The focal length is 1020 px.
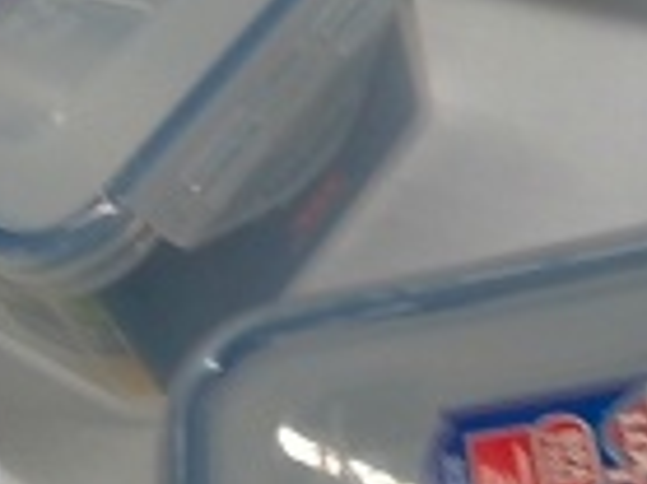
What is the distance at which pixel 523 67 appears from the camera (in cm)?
26.6

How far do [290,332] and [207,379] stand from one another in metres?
0.016

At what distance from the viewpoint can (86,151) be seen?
0.188 m

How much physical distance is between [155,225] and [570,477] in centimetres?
8.8

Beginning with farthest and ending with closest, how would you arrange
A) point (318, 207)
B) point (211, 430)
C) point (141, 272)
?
1. point (318, 207)
2. point (141, 272)
3. point (211, 430)

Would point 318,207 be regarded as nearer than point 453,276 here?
No

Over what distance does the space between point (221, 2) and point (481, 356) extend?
0.093m

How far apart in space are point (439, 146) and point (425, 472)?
127 mm

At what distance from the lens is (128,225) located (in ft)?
0.594

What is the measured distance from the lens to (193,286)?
20.9 centimetres

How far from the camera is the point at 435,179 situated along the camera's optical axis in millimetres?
251

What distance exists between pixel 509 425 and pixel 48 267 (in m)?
0.084

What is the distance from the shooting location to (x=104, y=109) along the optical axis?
19.3cm

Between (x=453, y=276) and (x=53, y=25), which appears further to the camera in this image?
(x=53, y=25)

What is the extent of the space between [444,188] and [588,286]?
0.304 ft

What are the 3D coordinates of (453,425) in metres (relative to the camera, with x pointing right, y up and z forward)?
(0.019, -0.027, 0.148)

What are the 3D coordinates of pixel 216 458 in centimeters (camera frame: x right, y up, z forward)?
(-1.7, -3.3, 15.5)

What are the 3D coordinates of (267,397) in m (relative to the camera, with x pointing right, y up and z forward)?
(-0.009, -0.025, 0.160)

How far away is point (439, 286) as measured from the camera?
16.5 centimetres

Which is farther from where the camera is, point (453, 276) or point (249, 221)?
point (249, 221)

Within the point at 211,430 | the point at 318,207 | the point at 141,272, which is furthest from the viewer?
the point at 318,207

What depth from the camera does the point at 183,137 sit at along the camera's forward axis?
0.606ft

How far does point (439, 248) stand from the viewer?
0.778 feet
